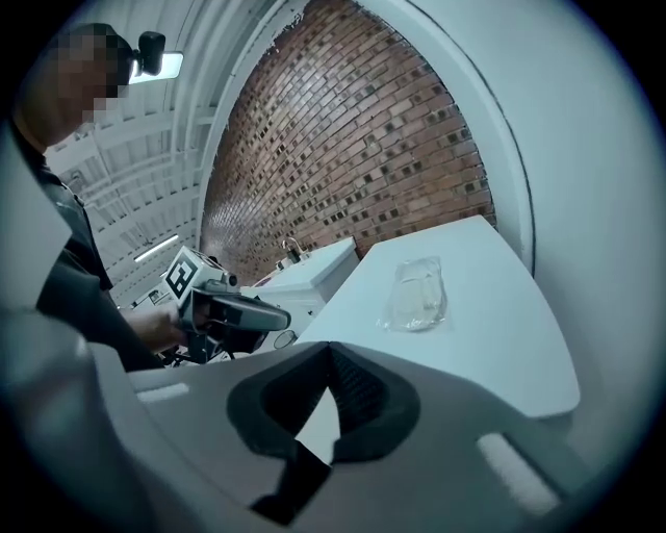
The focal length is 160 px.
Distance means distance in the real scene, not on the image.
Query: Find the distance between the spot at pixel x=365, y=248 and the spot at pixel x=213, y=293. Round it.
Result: 100 cm
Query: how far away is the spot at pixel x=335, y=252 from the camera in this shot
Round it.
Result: 104 cm
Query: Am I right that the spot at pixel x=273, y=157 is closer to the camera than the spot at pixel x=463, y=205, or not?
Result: Nope
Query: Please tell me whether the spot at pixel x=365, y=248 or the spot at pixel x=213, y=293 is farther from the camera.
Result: The spot at pixel x=365, y=248
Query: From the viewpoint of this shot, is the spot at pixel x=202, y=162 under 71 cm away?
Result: Nope
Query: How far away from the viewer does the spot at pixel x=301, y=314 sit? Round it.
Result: 112 cm
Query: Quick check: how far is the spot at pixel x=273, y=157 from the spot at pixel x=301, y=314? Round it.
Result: 125 cm
